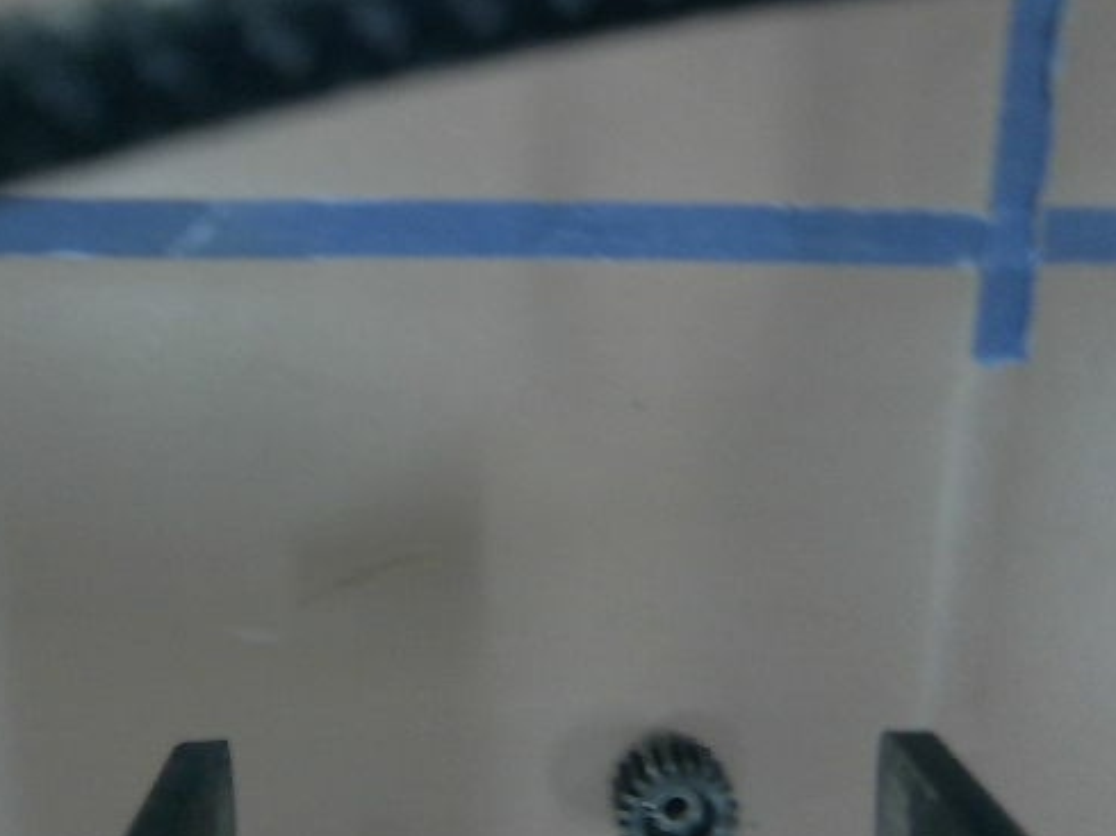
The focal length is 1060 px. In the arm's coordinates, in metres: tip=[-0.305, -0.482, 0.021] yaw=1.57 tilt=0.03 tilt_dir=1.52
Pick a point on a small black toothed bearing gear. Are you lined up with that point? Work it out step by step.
Small black toothed bearing gear: at (675, 802)
Going straight down, the gripper lands at: (531, 674)
Offset right in the picture ≈ 0.027 m
Offset up in the picture ≈ -0.025 m
Picture right, in the arm's axes = (cos(yaw), sin(yaw)) = (cos(1.57), sin(1.57)) = (0.001, 1.000)
Picture up, in the arm's axes = (-sin(yaw), cos(yaw)) = (-1.000, 0.001)
Move = offset right × picture right + offset up × picture up = 0.027 × (0.001, 1.000) + (-0.025) × (-1.000, 0.001) = (0.025, 0.027) m
Target = tip + move = (-0.305, -0.482) + (0.025, 0.027) = (-0.280, -0.455) m
Distance to move = √(0.025² + 0.027²) = 0.037 m
Lined up (within 0.02 m)? 0.037 ≥ 0.02, so no
